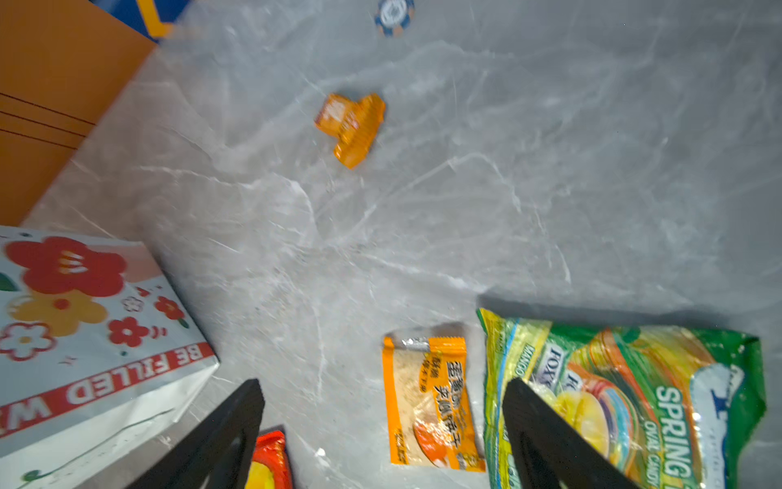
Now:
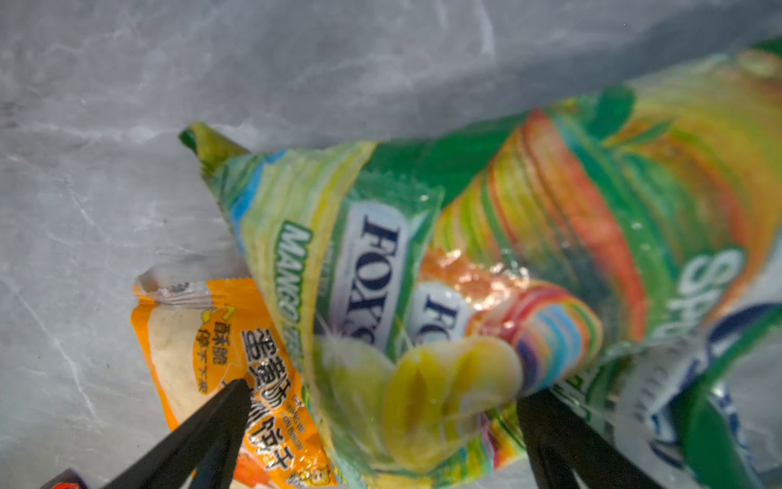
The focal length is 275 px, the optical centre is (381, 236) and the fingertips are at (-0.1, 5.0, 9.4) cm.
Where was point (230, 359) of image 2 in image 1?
[439, 375]
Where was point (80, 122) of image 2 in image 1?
[388, 259]
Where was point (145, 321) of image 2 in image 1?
[391, 354]
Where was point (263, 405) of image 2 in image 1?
[449, 404]
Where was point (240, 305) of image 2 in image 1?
[443, 352]
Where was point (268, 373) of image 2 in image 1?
[456, 385]
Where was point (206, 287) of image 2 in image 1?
[426, 341]
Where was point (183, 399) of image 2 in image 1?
[409, 396]
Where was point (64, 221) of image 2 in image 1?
[359, 293]
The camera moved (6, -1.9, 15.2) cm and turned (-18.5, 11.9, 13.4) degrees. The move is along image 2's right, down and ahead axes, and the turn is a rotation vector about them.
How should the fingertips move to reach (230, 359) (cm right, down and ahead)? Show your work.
In image 1: (439, 375)
Lens distortion: small
Corrected for the turn = (439, 375) rotated by (18.5, -11.9, -13.4) degrees = (396, 266)
Parallax in x = 396 - 230 = 166 px
Pixels from centre = 396 - 381 = 15 px
Depth = (focal length × move right - pixels from centre × move ahead) / parallax = (275 × 6 - 15 × 15.2) / 166 = (1650 - 228) / 166 = 1422 / 166 = 8.6 cm
Right of the camera ≈ -4.7 cm
Down from the camera ≈ 3.6 cm
From the fingertips = (right, down, depth) - fingertips = (-4.7, 3.6, 8.6) - (-0.1, 5.0, 9.4) = (-4.6, -1.4, -0.8) cm
Between the fingers? maybe
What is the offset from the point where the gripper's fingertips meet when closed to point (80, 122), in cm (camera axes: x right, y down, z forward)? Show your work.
In image 1: (388, 259)
Lens distortion: small
Corrected for the turn = (388, 259) rotated by (18.5, -11.9, -13.4) degrees = (324, 174)
Parallax in x = 324 - 80 = 244 px
Pixels from centre = 324 - 381 = -57 px
Depth = (focal length × move right - pixels from centre × move ahead) / parallax = (275 × 6 - (-57) × 15.2) / 244 = (1650 - (-866.4)) / 244 = 2516.4 / 244 = 10.3 cm
Right of the camera ≈ -11.3 cm
Down from the camera ≈ -4.0 cm
From the fingertips = (right, down, depth) - fingertips = (-11.3, -4.0, 10.3) - (-0.1, 5.0, 9.4) = (-11.2, -9.0, 0.9) cm
Between the fingers? no
